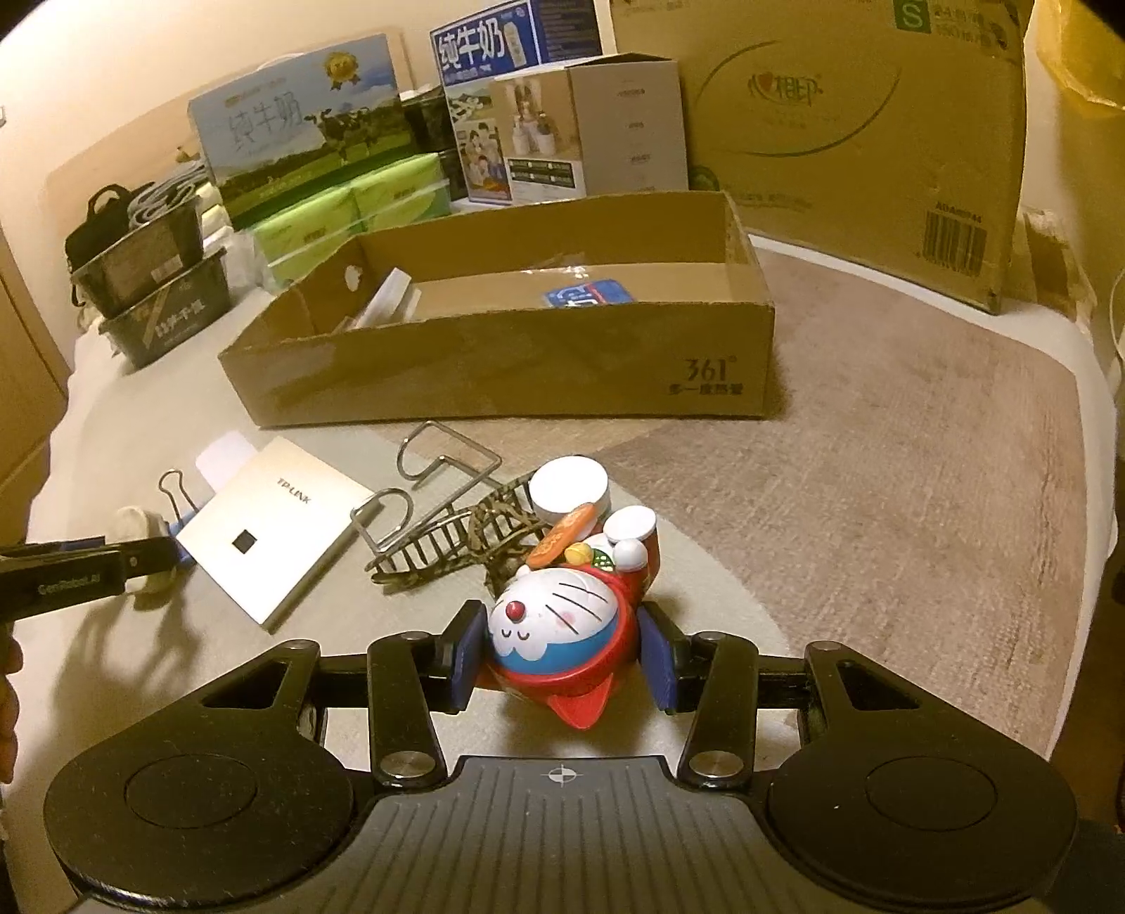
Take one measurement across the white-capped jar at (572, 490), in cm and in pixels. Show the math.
Real size ≈ 3.3 cm
Edges: (528, 484), (610, 496)
Apparent size = √((610 - 528)² + (496 - 484)²) = 83 px
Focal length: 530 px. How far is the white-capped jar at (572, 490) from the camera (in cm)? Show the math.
Depth = focal length · real size / apparent size = 530 · 3.3 / 83 = 21.1 cm
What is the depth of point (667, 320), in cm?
22.8
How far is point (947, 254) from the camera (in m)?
0.31
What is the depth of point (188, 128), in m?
1.00
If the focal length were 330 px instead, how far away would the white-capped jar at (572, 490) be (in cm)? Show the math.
Depth = focal length · real size / apparent size = 330 · 3.3 / 83 = 13.1 cm
